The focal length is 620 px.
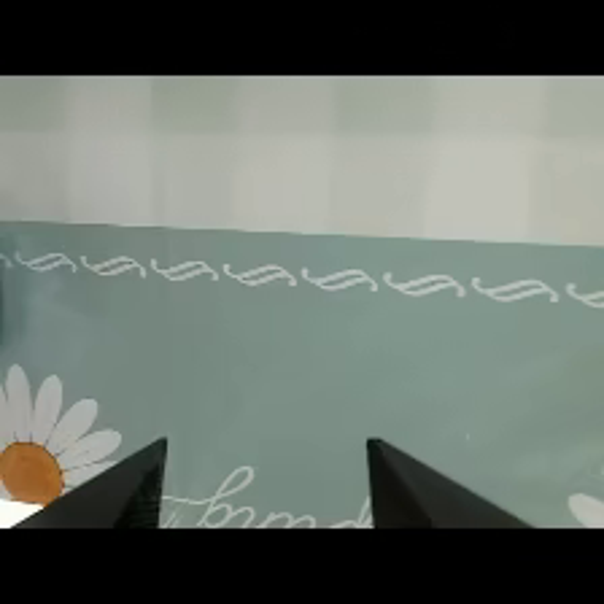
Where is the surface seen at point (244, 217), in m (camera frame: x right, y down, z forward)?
(-0.008, -0.055, 0.284)

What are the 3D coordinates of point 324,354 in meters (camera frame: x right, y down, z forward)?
(0.030, 0.009, 0.291)

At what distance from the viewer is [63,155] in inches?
11.61

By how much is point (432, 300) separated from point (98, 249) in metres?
0.161

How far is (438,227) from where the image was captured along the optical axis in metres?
0.266

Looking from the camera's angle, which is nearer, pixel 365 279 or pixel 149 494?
pixel 149 494

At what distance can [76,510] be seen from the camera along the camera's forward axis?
0.453 ft

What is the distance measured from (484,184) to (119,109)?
165mm

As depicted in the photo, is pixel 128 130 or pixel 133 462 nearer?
pixel 133 462

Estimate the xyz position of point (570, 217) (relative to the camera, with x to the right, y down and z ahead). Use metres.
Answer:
(0.126, -0.049, 0.254)

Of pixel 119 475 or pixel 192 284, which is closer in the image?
pixel 119 475

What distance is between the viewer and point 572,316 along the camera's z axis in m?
0.263

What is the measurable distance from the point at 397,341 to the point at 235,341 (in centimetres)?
7.6

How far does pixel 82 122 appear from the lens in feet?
0.948

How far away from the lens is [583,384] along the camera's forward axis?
0.883 ft

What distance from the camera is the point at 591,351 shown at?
0.265m

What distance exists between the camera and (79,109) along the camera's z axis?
0.287 metres

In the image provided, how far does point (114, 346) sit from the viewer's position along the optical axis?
31.1 centimetres

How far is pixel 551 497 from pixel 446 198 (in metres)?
0.144

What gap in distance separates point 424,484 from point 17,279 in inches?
9.37

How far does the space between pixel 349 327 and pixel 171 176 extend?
0.108 m
